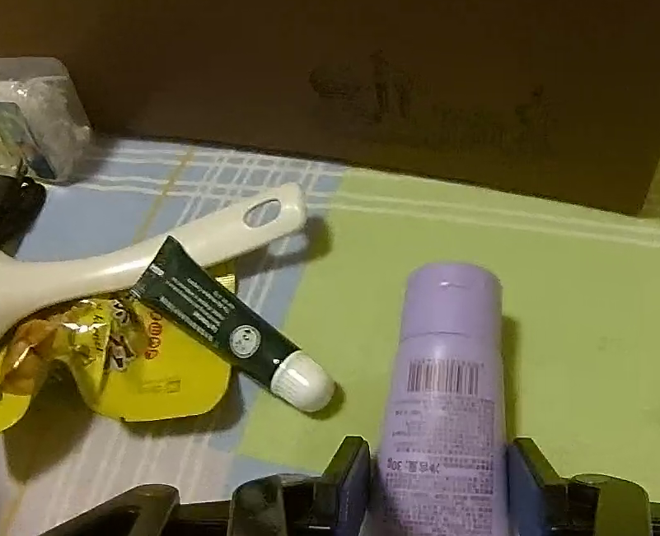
Who's closer to the camera, the surface at (146, 20) or the surface at (117, 480)?
=> The surface at (117, 480)
the surface at (475, 51) further than 0.4 m from cam
(yes/no)
=> No
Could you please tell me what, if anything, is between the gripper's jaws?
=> A light purple bottle or tube with a barcode on it is between the gripper's jaws.
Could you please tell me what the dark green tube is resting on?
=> A white handle and a yellow packet
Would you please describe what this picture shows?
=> A black gripper reaches over a table with a blue, green and white patterned cloth, where several everyday items lie in front of a large brown object.
Is the purple tube at (448, 403) more than 0.2 m from where the picture was taken? (yes/no)
=> No
